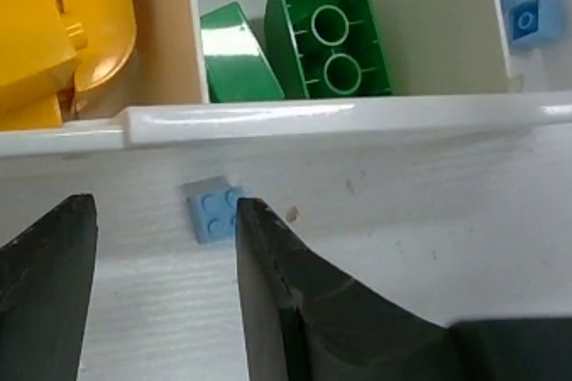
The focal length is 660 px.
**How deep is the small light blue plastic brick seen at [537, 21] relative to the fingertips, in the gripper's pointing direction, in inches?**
approx. 4.2 in

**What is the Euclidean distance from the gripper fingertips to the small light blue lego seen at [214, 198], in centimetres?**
approx. 6.0 cm

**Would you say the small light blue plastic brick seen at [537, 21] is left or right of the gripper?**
right

